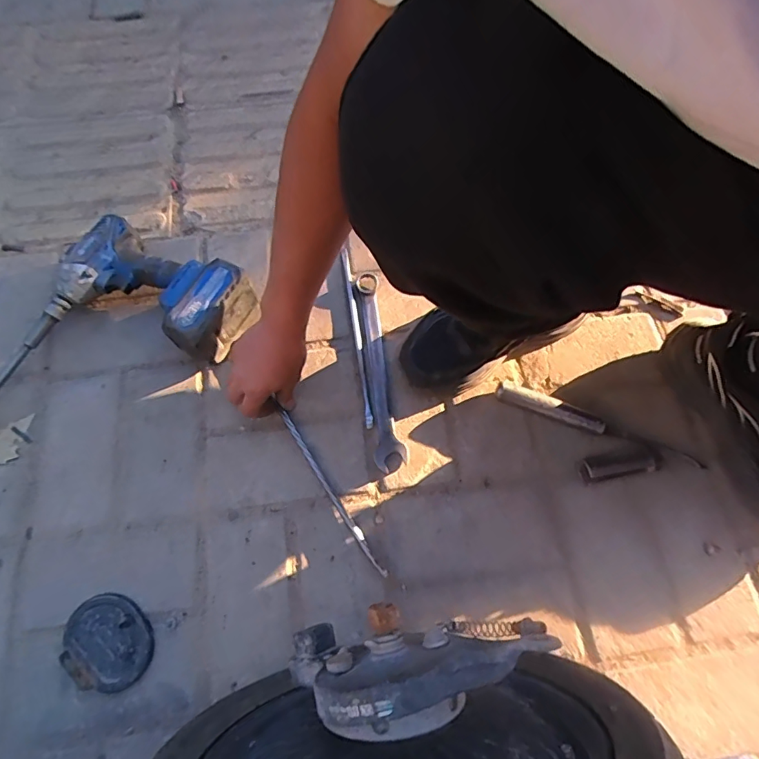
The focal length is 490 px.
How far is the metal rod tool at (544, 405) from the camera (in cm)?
59.7
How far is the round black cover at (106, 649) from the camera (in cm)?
50.5
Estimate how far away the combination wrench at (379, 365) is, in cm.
61.9
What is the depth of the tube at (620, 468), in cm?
56.9
